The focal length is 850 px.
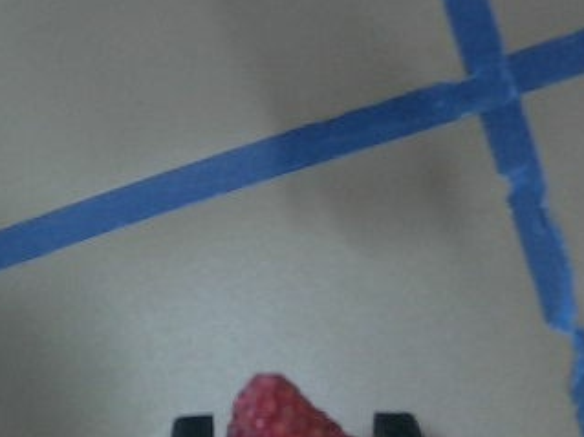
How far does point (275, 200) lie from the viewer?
8.18 inches

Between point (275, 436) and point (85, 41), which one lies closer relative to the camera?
point (275, 436)

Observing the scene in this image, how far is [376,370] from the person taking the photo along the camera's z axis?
217 mm

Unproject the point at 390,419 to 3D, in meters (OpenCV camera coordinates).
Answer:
(0.018, 0.036, 0.159)

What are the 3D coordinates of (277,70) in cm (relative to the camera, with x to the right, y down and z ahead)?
(-0.3, -3.5, 19.9)

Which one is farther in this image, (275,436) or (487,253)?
(487,253)

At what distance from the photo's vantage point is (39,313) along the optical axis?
0.722 feet

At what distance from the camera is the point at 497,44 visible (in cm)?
19.5

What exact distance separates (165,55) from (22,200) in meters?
0.053

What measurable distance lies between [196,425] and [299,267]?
64 millimetres

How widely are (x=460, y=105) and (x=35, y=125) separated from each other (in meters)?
0.103

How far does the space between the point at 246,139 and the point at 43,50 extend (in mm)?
54

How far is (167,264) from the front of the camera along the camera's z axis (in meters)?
0.214

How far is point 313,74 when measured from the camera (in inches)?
7.84

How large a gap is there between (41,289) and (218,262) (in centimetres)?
4.8

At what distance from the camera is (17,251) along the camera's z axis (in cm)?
21.6

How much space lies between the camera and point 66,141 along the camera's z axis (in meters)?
0.207

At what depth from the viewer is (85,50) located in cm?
20.1

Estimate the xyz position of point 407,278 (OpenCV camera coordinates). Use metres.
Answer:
(0.028, 0.015, 0.211)

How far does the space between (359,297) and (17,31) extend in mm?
106

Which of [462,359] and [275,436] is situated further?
[462,359]
